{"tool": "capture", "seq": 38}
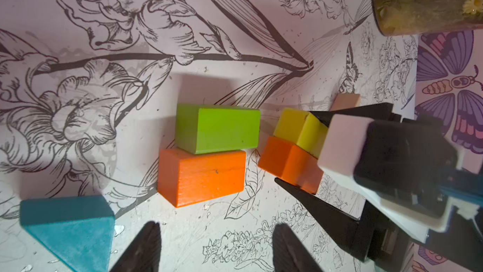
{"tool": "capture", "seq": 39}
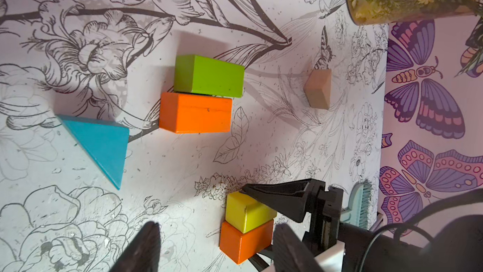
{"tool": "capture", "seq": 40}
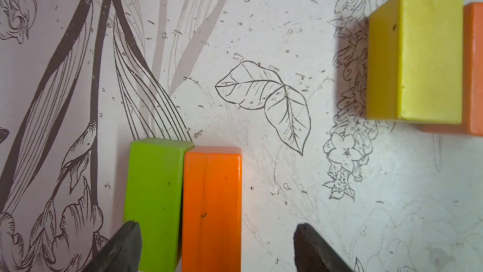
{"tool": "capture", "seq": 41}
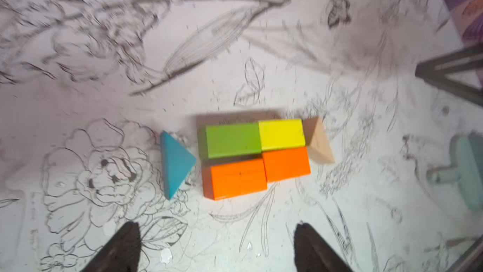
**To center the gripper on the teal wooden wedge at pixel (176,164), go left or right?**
Left

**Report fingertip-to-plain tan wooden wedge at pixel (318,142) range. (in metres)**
0.220m

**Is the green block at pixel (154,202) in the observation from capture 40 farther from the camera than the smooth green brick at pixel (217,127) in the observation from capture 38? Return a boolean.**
False

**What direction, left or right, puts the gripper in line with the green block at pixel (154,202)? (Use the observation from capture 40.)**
Left

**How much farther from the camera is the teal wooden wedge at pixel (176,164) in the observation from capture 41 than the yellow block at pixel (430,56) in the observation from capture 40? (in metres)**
0.104m

